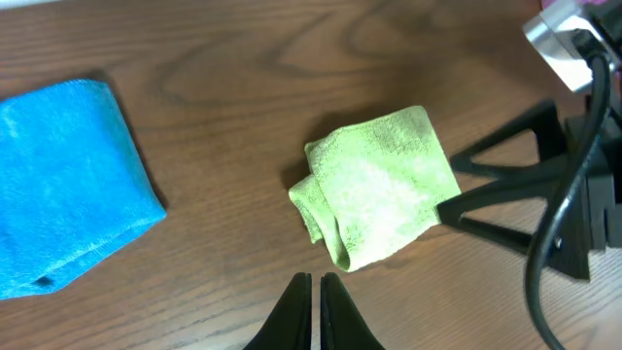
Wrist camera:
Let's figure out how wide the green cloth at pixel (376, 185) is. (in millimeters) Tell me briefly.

roughly 158 millimetres

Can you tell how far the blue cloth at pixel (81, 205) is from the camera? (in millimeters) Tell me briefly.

Looks like 238 millimetres.

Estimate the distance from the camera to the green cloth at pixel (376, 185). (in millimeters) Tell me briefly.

298 millimetres, roughly.

